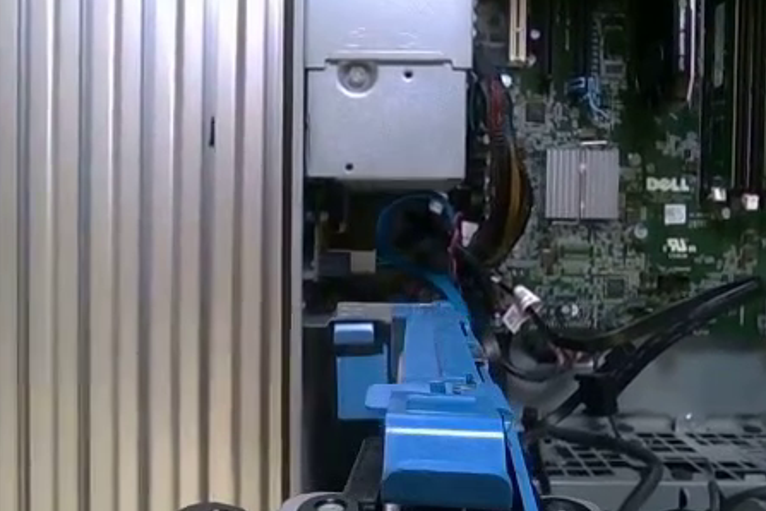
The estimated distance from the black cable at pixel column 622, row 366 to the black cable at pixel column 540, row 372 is 17.3 cm.
